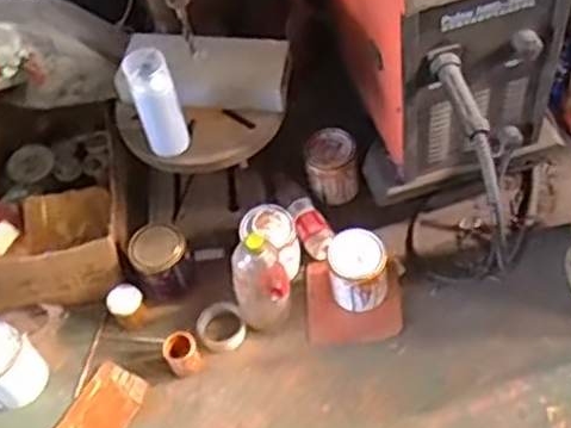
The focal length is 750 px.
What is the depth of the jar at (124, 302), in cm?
139.6
